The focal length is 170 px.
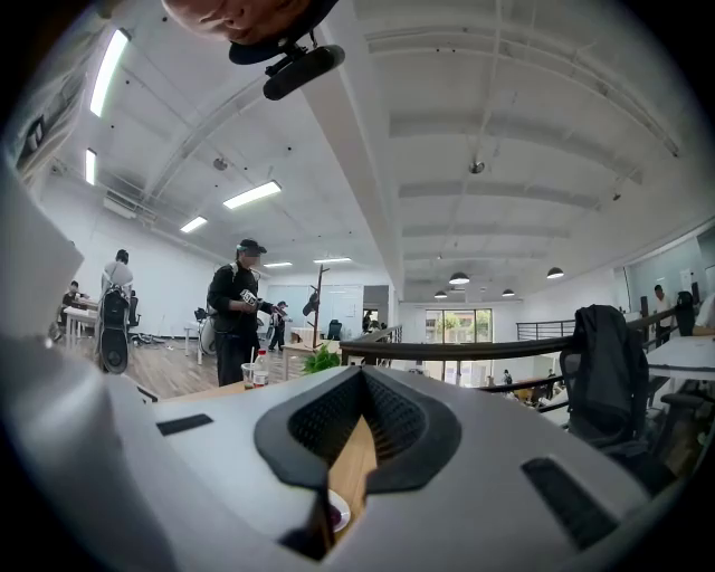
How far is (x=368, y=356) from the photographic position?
800 mm

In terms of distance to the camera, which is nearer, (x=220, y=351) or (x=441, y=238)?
(x=220, y=351)

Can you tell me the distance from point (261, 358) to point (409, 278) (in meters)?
6.51

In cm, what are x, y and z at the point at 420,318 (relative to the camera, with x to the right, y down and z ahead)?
(225.3, 129.6, 607.2)

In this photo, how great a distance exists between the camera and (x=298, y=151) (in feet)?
7.12

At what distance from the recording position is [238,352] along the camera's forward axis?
1.10m

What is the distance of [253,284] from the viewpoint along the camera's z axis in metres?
1.38

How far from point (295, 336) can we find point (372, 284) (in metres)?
2.95

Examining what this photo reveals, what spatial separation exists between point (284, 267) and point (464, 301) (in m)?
7.07

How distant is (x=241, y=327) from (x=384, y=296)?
475.7 centimetres

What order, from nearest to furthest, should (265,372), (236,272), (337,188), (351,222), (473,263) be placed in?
1. (265,372)
2. (236,272)
3. (337,188)
4. (351,222)
5. (473,263)

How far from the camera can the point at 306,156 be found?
7.501 feet

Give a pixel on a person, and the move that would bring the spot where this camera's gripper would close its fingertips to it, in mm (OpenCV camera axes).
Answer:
(241, 313), offset (-952, 182, 1093)

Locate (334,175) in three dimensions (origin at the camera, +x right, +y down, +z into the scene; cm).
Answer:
(-46.3, -195.0, 272.6)

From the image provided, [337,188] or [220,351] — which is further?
[337,188]

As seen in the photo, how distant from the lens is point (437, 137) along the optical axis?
1786 millimetres

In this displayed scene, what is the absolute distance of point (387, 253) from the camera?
2405 mm

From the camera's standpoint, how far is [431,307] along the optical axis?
20.102ft
